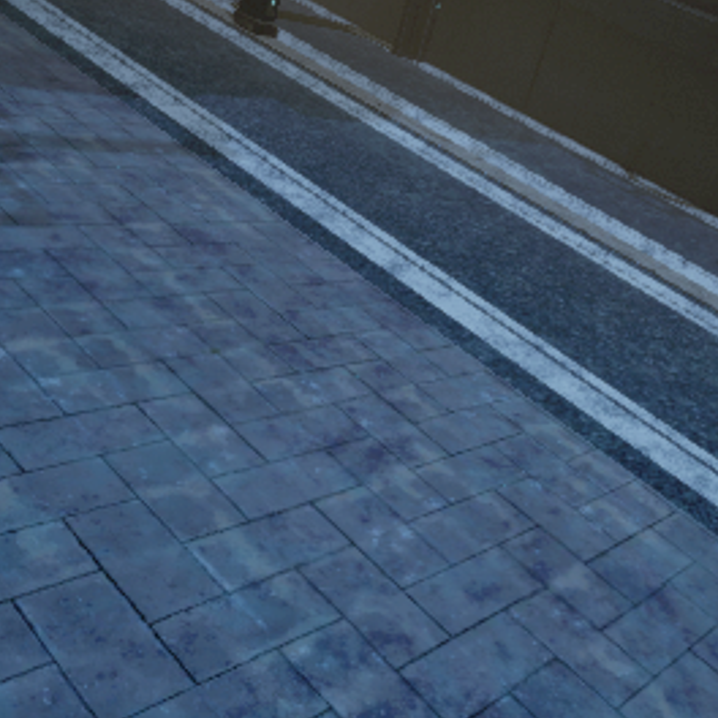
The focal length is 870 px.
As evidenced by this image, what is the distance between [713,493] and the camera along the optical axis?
6.51 metres

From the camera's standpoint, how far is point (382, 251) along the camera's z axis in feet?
30.3

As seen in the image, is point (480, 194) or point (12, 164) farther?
point (480, 194)

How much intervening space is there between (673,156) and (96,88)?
10.2 m

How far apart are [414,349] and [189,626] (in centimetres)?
365

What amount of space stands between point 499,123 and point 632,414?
35.2ft

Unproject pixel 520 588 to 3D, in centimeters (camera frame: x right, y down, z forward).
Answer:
(98, 137, 501)

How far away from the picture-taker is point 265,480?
5405 mm

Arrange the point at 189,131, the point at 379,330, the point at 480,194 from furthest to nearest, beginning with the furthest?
the point at 480,194
the point at 189,131
the point at 379,330

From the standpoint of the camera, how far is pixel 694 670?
4691mm

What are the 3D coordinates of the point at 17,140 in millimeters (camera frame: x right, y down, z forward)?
(-3089, -2040, 9205)

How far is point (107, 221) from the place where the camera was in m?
8.10

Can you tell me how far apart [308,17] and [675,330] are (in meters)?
14.1

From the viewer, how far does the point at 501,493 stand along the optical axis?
5.84m

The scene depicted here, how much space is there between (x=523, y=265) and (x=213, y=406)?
5.20 m

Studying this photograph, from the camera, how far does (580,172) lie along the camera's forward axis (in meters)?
15.3

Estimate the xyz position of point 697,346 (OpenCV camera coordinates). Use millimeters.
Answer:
(3837, -140, 9285)

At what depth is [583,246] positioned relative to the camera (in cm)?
1142

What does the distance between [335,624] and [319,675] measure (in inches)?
13.9

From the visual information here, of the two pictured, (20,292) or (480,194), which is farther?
(480,194)

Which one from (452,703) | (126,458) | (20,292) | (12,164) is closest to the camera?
(452,703)

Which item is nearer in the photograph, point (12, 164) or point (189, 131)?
point (12, 164)

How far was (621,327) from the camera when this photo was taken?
9165 millimetres
